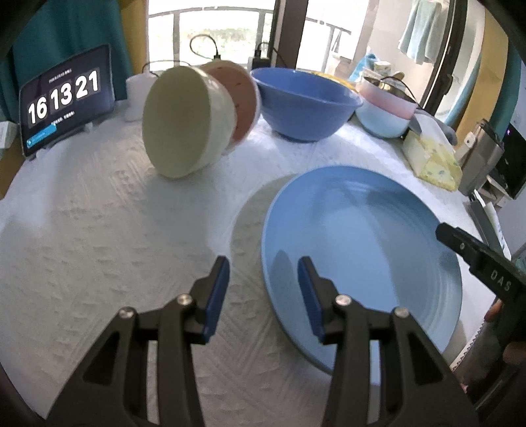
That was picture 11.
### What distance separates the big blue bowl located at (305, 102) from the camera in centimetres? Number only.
19.5

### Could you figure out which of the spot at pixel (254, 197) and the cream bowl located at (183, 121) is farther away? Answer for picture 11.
spot at pixel (254, 197)

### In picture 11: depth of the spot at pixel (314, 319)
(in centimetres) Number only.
7.5

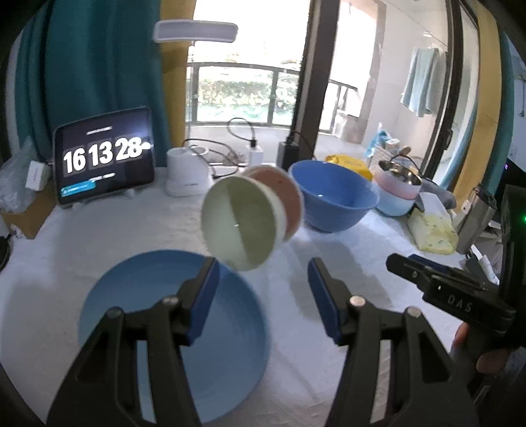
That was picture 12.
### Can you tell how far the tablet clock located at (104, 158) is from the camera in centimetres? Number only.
31.3

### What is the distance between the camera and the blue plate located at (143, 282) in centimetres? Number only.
21.1

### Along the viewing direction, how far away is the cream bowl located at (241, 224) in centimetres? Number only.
30.5

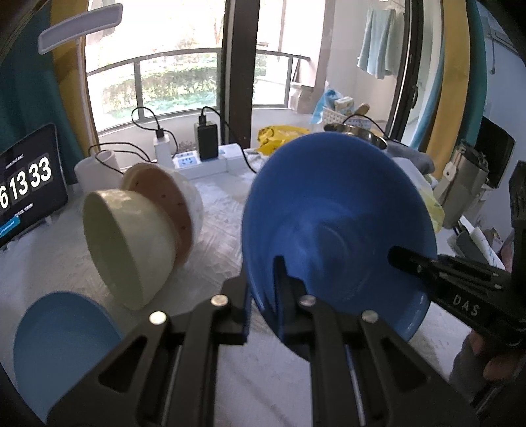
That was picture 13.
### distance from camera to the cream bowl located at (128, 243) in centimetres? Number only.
11.8

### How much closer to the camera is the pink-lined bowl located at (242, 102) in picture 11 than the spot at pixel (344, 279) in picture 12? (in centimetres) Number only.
7.0

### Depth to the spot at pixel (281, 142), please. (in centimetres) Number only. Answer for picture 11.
27.3

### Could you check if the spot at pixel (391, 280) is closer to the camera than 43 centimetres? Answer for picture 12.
Yes.

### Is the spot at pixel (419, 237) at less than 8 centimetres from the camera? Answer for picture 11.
No.

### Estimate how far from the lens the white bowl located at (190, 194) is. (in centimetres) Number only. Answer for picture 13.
18.1

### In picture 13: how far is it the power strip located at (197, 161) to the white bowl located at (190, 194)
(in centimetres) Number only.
19.7

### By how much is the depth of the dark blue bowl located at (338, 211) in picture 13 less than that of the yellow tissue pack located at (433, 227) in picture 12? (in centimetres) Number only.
10.9

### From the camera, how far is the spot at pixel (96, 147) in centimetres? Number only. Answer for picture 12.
30.0

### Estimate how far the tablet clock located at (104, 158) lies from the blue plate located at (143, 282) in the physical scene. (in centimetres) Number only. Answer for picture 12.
28.7

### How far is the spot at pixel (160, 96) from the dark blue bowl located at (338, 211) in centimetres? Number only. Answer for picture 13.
187.2

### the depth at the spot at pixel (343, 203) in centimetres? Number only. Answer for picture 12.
39.4

